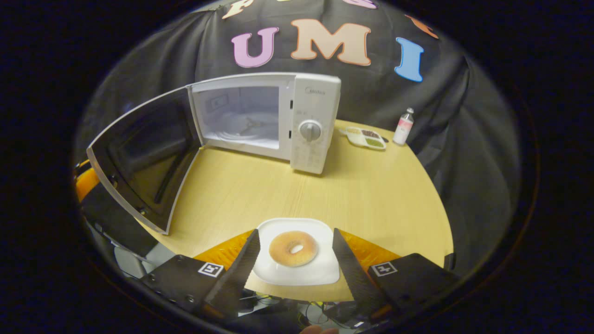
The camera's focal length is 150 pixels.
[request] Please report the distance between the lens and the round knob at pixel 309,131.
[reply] I'd say 28.3 centimeters.
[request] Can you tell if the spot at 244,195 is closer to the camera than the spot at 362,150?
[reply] yes
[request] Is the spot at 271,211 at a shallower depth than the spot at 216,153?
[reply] yes
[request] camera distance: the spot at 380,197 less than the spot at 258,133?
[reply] yes
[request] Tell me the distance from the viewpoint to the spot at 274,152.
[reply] Somewhere near 38.6 centimeters.
